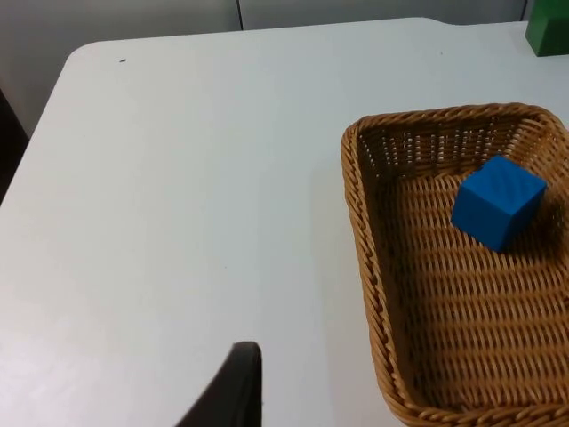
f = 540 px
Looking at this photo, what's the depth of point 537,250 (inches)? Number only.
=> 18.8
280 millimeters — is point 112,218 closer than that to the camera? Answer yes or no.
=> no
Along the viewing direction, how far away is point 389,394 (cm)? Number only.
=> 34.9
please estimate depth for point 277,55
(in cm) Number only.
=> 72.8
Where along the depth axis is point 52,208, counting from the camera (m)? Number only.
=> 0.572
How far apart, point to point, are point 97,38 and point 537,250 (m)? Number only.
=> 0.714
